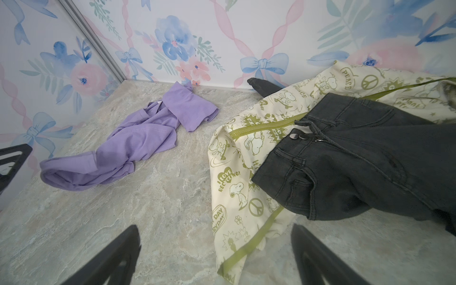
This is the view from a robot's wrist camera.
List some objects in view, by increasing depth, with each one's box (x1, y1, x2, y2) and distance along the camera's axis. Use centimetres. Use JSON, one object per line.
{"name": "black denim jeans", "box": [252, 93, 456, 234], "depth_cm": 24.4}
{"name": "cream Snoopy print cloth", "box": [208, 61, 456, 285], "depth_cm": 31.1}
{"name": "purple cloth garment", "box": [40, 82, 219, 191], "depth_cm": 49.3}

